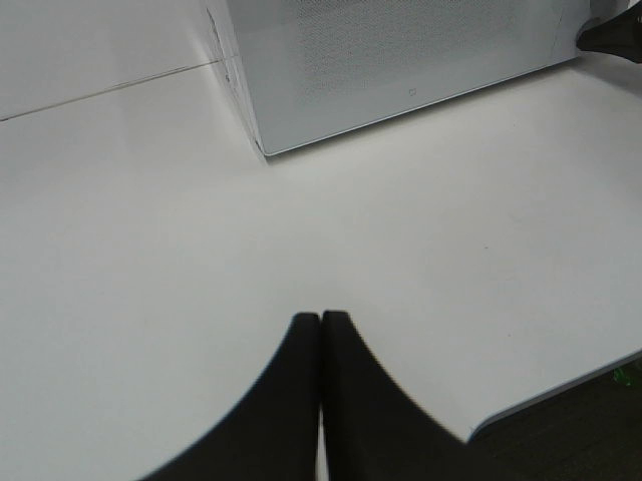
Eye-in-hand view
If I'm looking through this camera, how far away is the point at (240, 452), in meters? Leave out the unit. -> 0.064
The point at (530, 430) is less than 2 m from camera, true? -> Yes.
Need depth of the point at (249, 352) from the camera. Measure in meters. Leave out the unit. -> 0.398
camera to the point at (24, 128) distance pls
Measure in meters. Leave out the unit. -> 0.648
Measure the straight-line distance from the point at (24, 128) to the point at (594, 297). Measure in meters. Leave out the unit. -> 0.675
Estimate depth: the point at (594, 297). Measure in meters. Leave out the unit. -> 0.399
